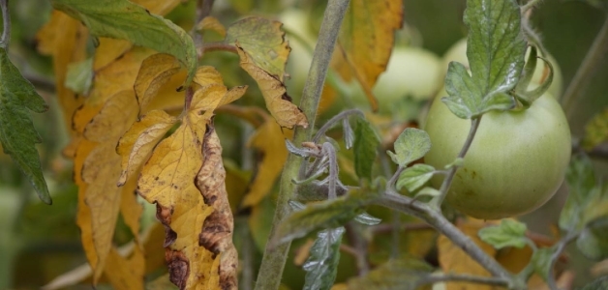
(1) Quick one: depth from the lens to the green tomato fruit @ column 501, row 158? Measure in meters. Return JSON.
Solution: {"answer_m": 0.534}
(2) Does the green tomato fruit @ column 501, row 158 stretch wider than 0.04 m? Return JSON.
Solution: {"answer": true}
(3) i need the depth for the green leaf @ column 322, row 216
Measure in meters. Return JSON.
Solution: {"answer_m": 0.456}
